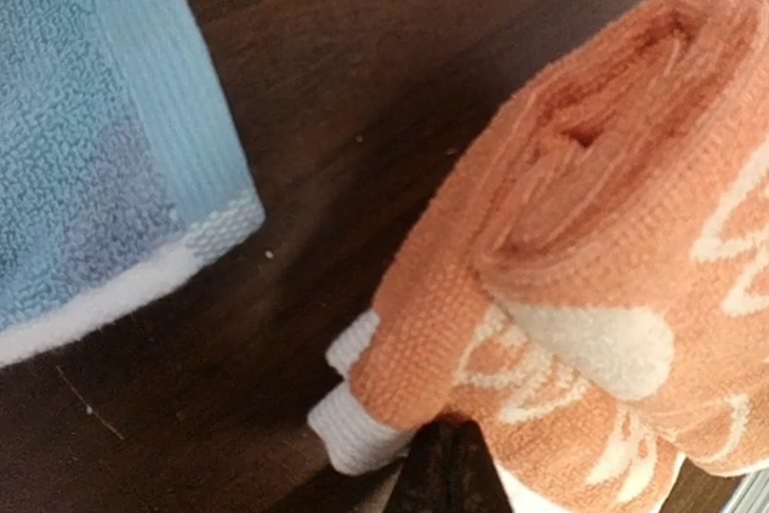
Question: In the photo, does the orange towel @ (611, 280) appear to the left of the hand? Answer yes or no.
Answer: No.

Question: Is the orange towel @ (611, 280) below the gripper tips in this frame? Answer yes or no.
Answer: No.

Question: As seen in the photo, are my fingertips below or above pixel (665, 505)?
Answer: Above.

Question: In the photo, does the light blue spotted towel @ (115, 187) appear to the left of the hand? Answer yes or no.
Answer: Yes.

